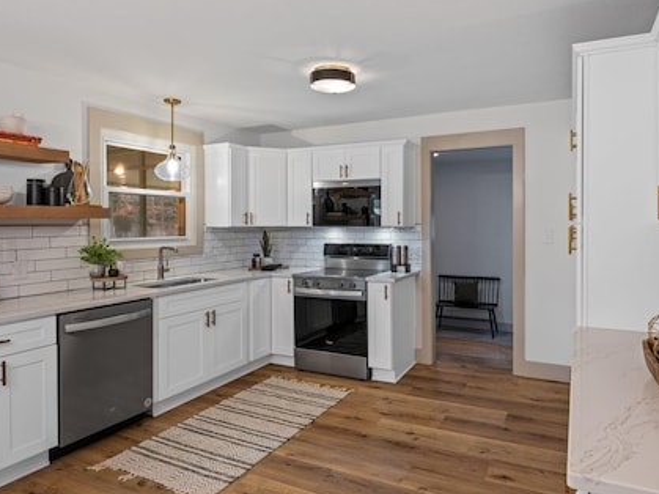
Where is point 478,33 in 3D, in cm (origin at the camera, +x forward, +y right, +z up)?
(259, 81, 116)

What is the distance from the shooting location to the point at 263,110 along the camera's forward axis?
14.0 ft

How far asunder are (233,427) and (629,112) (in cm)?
283

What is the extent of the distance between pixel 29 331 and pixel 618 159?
2983 mm

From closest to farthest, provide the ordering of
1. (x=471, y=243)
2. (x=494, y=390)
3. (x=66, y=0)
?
(x=66, y=0) < (x=494, y=390) < (x=471, y=243)

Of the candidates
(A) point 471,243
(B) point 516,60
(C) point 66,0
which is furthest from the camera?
(A) point 471,243

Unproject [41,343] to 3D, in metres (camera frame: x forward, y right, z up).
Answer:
(2.61, -1.55, -0.52)

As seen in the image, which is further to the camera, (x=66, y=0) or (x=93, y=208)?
(x=93, y=208)

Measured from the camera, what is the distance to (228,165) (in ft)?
14.7

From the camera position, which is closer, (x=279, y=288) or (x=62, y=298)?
(x=62, y=298)

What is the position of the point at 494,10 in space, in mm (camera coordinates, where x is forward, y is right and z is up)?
(2309, 802, 1147)

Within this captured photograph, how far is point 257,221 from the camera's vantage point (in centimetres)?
473

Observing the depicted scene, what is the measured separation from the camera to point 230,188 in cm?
449

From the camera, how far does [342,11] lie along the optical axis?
7.62ft

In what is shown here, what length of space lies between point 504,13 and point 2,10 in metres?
2.41

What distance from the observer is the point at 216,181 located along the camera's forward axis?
14.9 ft

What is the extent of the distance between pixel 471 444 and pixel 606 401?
1783mm

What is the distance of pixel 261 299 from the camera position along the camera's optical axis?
438 cm

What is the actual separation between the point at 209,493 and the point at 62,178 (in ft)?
7.12

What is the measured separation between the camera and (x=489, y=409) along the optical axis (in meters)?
3.42

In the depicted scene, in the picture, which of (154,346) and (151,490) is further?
(154,346)

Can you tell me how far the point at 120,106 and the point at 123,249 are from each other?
44.2 inches

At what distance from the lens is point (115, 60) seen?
2.98 m
